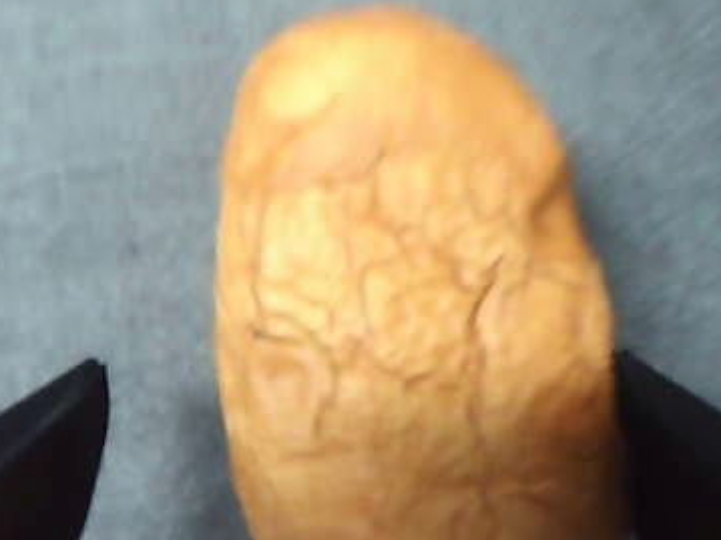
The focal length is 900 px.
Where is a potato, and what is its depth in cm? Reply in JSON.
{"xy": [402, 336], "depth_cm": 10.2}
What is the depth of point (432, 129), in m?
0.110
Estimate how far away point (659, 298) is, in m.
0.158
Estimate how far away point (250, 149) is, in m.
0.115
